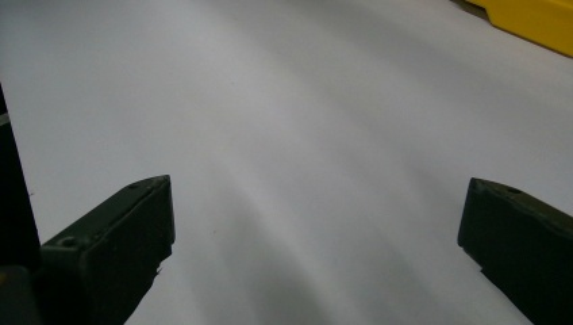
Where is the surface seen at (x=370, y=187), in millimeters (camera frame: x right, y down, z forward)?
(41, 12, 140)

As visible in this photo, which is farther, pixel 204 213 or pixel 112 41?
pixel 112 41

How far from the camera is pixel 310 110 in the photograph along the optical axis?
0.563ft

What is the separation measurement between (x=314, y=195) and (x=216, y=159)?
58mm

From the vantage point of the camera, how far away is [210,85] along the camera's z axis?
19.4 centimetres

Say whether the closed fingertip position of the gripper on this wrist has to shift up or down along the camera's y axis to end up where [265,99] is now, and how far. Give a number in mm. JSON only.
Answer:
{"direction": "up", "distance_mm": 45}

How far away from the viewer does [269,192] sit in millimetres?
146

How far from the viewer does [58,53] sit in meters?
0.24

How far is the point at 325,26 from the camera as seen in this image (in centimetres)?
21.2

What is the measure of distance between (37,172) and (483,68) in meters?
0.27

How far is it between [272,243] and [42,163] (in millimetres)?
152

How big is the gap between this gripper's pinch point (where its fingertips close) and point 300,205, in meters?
0.03

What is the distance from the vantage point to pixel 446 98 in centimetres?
16.4

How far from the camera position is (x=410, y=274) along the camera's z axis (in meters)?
0.12

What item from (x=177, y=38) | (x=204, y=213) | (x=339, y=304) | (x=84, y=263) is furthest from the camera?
(x=177, y=38)

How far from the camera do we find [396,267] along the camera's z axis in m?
0.12

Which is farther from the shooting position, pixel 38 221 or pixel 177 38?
pixel 177 38

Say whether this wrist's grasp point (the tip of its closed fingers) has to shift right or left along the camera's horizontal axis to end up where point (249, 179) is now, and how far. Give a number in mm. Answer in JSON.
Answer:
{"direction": "left", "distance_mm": 28}

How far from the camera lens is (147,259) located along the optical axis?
0.231ft

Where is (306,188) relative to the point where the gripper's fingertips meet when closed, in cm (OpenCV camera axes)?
(0.1, 0.7, 3.2)

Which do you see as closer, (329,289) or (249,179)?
(329,289)

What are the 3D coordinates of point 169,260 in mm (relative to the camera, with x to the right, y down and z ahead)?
(-53, 45, 133)

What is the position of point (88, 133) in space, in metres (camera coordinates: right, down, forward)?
(-0.125, -0.018, 0.185)

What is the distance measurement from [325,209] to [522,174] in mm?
92

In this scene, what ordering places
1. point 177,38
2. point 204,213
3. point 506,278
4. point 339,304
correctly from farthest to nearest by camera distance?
point 177,38 → point 204,213 → point 339,304 → point 506,278

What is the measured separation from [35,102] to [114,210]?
207 millimetres

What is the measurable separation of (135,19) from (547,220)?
29.7 centimetres
